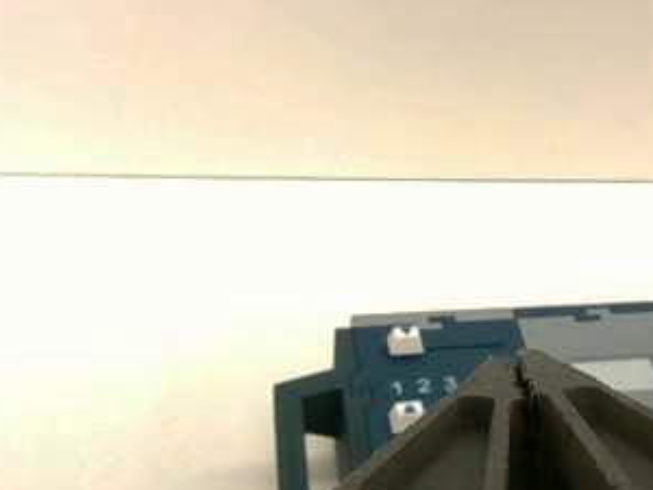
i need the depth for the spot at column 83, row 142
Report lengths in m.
approx. 0.804 metres

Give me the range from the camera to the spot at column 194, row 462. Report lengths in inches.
approx. 23.8 inches

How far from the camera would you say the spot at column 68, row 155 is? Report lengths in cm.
approx. 81.2 centimetres

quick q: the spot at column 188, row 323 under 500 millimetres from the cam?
no

